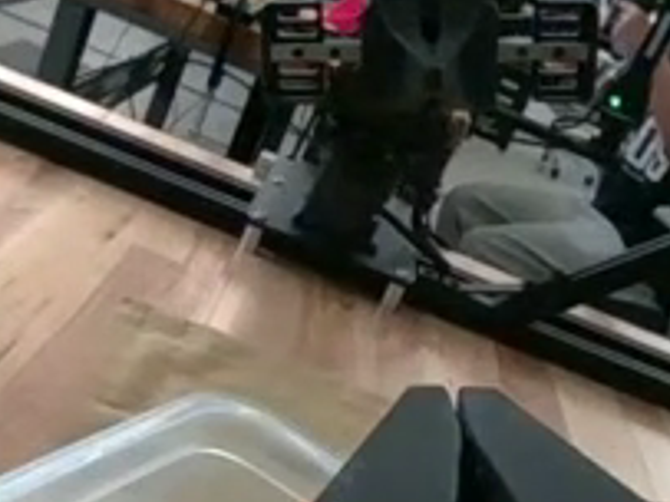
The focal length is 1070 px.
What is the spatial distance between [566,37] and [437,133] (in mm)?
90

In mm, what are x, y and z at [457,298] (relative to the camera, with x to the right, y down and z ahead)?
(89, 35, 772)

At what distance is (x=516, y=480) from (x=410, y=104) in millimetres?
538

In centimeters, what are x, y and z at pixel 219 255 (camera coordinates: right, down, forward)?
(-7.6, 0.3, 71.9)

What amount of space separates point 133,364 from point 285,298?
0.178 metres

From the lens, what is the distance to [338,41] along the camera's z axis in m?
0.668

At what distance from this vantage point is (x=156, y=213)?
2.447ft

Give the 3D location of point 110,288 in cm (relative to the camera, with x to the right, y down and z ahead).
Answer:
(-12.4, 2.1, 60.1)

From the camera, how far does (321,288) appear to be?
0.731 metres

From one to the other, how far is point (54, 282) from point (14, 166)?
0.169 meters

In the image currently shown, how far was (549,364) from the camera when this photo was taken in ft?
2.543

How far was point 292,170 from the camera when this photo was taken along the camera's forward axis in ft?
2.732

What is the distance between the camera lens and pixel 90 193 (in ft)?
2.400

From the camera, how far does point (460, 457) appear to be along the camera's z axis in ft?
0.288

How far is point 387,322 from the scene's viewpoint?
0.725m

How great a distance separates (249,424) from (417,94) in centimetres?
28.2

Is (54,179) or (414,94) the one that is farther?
(54,179)

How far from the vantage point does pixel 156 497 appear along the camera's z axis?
0.355 meters

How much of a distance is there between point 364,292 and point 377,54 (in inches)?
7.82
